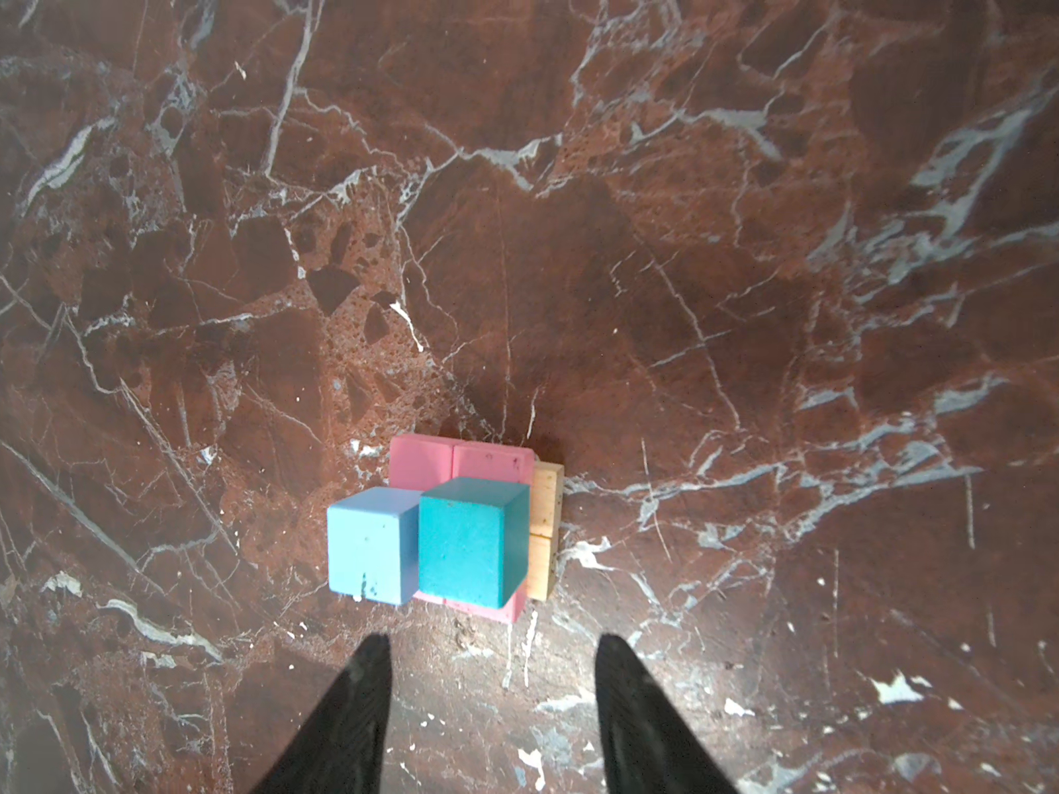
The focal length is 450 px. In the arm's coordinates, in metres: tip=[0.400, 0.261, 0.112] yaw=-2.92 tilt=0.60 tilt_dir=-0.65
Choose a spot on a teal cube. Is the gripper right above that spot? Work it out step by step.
Teal cube: pixel (474, 514)
Spot straight below the gripper: (579, 525)
Gap right in the image ≈ -0.019 m
Gap up in the image ≈ 0.018 m
Image right, in the arm's axes = (cos(yaw), sin(yaw)) = (cos(-2.92), sin(-2.92)) = (-0.976, -0.220)
Image up, in the arm's axes = (-sin(yaw), cos(yaw)) = (0.220, -0.976)
Move = gap right × image right + gap up × image up = -0.019 × (-0.976, -0.220) + 0.018 × (0.220, -0.976) = (0.023, -0.013) m
Goal = tip + move = (0.400, 0.261) + (0.023, -0.013) = (0.423, 0.248) m
Length of the move = √(0.023² + (-0.013)²) = 0.026 m
Lined up (within 0.02 m)? 0.026 ≥ 0.02, so no
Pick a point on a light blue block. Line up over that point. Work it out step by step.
Light blue block: pixel (373, 522)
Spot straight below the gripper: (579, 525)
Gap right in the image ≈ -0.055 m
Gap up in the image ≈ 0.011 m
Image right, in the arm's axes = (cos(yaw), sin(yaw)) = (cos(-2.92), sin(-2.92)) = (-0.976, -0.220)
Image up, in the arm's axes = (-sin(yaw), cos(yaw)) = (0.220, -0.976)
Move = gap right × image right + gap up × image up = -0.055 × (-0.976, -0.220) + 0.011 × (0.220, -0.976) = (0.056, 0.001) m
Goal = tip + move = (0.400, 0.261) + (0.056, 0.001) = (0.456, 0.262) m
Length of the move = √(0.056² + 0.001²) = 0.056 m
Lined up already (within 0.02 m)? 0.056 ≥ 0.02, so no
